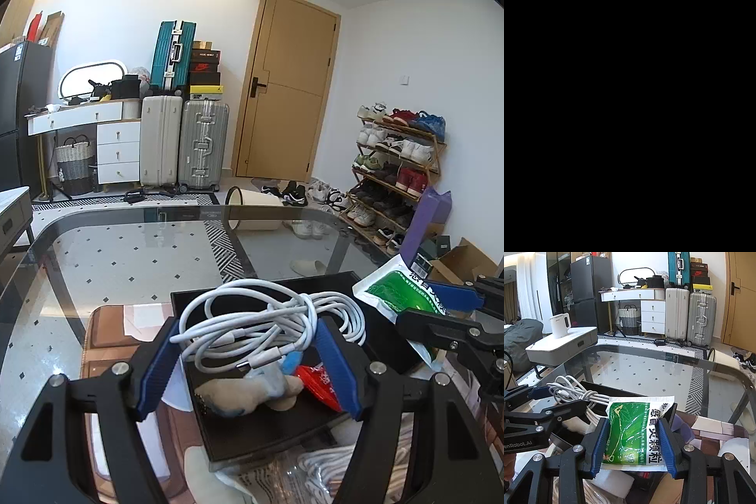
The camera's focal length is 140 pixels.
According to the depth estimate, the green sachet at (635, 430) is 0.11 m from the camera.
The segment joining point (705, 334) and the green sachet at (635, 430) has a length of 1.81 m.
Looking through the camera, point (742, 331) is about 1.58 m away.
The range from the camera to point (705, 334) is 1.53 m.
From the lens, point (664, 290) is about 1.53 m away.
